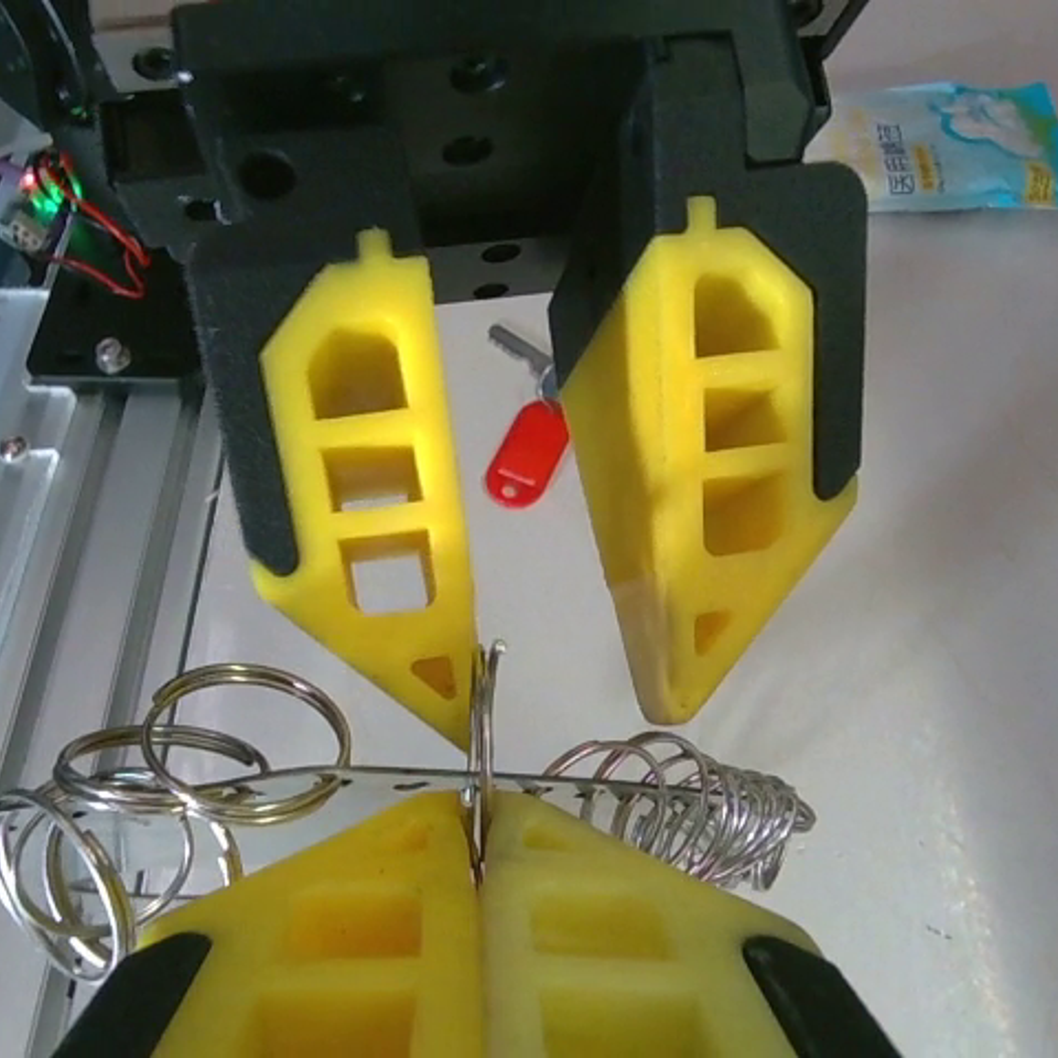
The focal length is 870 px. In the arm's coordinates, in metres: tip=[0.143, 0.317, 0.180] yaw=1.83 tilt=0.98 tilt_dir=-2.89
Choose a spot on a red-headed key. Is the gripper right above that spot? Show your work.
Red-headed key: pixel (527, 452)
Where the gripper would land: (459, 947)
Offset right in the picture ≈ 0.022 m
Offset up in the picture ≈ 0.164 m
Picture right, in the arm's axes = (cos(yaw), sin(yaw)) = (cos(1.83), sin(1.83)) = (-0.256, 0.967)
Picture up, in the arm's axes = (-sin(yaw), cos(yaw)) = (-0.967, -0.256)
Move = offset right * picture right + offset up * picture up = 0.022 * (-0.256, 0.967) + 0.164 * (-0.967, -0.256) = (-0.164, -0.021) m
Target = tip + move = (0.143, 0.317) + (-0.164, -0.021) = (-0.021, 0.296) m
Distance to move = sqrt((-0.164)^2 + (-0.021)^2) = 0.165 m
Lined up (within 0.02 m)? 0.165 >= 0.02, so no
